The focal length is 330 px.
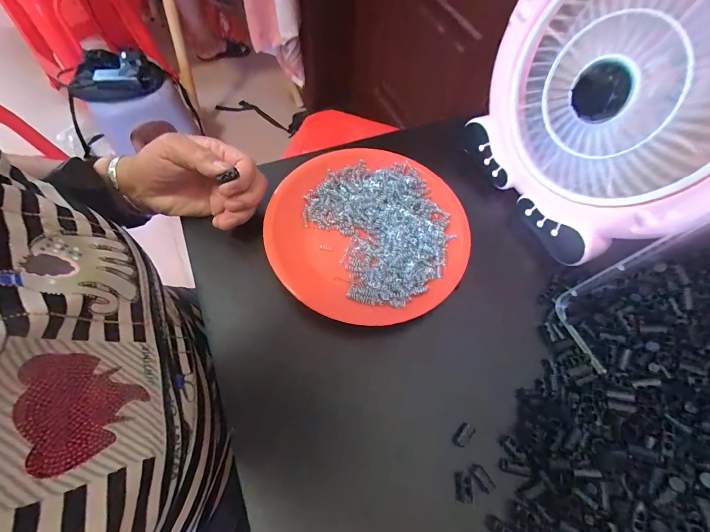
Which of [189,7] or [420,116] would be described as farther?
[189,7]

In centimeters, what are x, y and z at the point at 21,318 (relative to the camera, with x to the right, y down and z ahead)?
(-16.9, 2.7, 16.5)

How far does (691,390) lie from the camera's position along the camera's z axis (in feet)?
0.81

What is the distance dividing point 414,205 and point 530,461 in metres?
0.25

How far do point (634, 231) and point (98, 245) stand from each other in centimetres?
42.0

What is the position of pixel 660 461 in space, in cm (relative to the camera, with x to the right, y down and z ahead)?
(21.6, 13.8, 23.0)

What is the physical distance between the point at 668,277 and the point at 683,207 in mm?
64

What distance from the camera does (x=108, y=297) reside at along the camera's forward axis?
0.698 ft

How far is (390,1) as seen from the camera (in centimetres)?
76.3

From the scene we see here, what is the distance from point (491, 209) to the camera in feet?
1.28

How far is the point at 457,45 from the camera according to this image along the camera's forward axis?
70.4 cm

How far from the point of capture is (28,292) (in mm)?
179

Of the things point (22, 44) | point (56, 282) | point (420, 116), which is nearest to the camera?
point (56, 282)

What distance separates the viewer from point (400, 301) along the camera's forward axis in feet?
0.95

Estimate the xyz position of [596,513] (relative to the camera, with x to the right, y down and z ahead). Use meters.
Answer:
(0.173, 0.178, 0.233)

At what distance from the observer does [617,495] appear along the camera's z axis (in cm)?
23.6

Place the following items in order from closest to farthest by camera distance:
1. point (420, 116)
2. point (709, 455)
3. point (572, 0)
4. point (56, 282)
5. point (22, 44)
point (56, 282) < point (709, 455) < point (572, 0) < point (420, 116) < point (22, 44)

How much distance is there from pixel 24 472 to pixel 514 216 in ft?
1.39

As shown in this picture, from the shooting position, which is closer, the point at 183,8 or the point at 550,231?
the point at 550,231

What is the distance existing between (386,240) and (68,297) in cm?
24.5

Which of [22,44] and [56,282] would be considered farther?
[22,44]

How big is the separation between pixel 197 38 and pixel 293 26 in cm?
70.9

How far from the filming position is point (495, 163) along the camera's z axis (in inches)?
14.35
